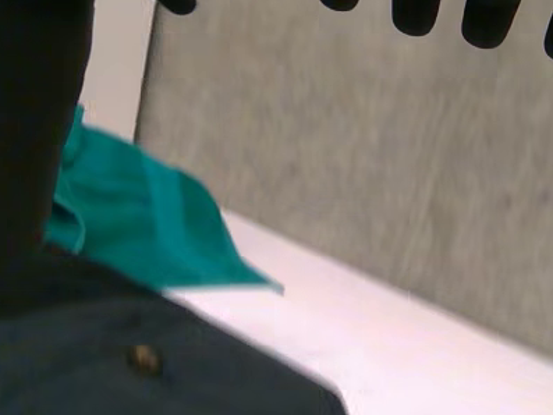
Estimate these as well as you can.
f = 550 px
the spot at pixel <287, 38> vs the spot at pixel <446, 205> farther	The spot at pixel <287, 38>
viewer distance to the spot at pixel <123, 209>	0.62 m
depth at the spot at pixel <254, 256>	0.69 m
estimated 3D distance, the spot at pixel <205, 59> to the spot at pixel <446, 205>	0.48 m
